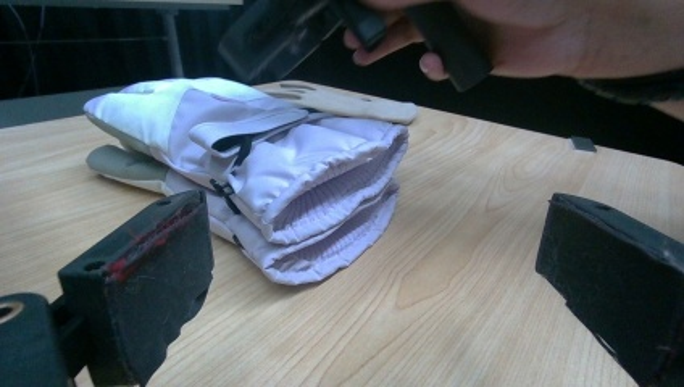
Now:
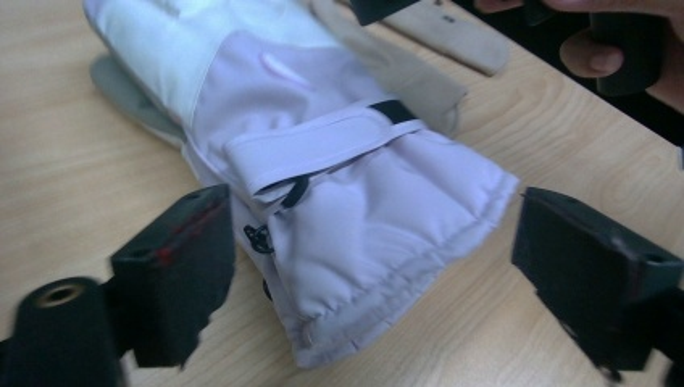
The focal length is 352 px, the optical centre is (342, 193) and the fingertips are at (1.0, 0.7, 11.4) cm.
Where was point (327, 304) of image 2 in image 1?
[273, 195]
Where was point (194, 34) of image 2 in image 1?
[164, 96]
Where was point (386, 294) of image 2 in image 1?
[311, 173]
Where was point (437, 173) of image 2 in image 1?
[344, 129]
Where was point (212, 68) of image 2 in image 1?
[178, 108]
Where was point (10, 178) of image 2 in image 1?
[20, 232]
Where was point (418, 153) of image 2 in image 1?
[330, 124]
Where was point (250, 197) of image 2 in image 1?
[210, 151]
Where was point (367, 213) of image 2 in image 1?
[297, 152]
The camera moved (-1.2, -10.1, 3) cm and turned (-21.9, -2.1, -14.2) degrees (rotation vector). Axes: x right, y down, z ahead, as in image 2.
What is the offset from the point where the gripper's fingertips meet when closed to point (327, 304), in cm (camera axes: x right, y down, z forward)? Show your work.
Match in image 1: (273, 195)
Lens distortion: small
Without the rotation = (273, 195) rotated by (21.9, 2.1, 14.2) degrees = (300, 38)
Shift in y = 38 - 304 = -266 px
Pixels from centre = 38 - 193 = -155 px
Depth = (focal length * move down - pixels from centre * move ahead) / shift = (352 * (-10.1) - (-155) * 3) / (-266) = (-3555.2 - (-465)) / (-266) = -3090.2 / (-266) = 11.6 cm
Right of the camera = (x - centre x) * depth / focal length = (327 - 342) * 11.6 / 352 = -0.5 cm
Down from the camera = (y - centre y) * depth / focal length = (304 - 193) * 11.6 / 352 = 3.7 cm
Offset = (right, down, depth) - fingertips = (-0.5, 3.7, 11.6) - (1.0, 0.7, 11.4) = (-1.5, 3.0, 0.2) cm
If I closed now, would that point be between the fingertips? no
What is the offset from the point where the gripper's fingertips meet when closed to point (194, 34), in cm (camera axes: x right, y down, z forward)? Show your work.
Match in image 1: (164, 96)
Lens distortion: small
Without the rotation = (164, 96) rotated by (21.9, 2.1, 14.2) degrees = (194, -124)
Shift in y = -124 - 34 = -158 px
Pixels from centre = -124 - 193 = -317 px
Depth = (focal length * move down - pixels from centre * move ahead) / shift = (352 * (-10.1) - (-317) * 3) / (-158) = (-3555.2 - (-951)) / (-158) = -2604.2 / (-158) = 16.5 cm
Right of the camera: about -7.0 cm
Down from the camera: about -7.6 cm
Offset = (right, down, depth) - fingertips = (-7.0, -7.6, 16.5) - (1.0, 0.7, 11.4) = (-8.0, -8.3, 5.1) cm
If I closed now, would that point be between the fingertips? no
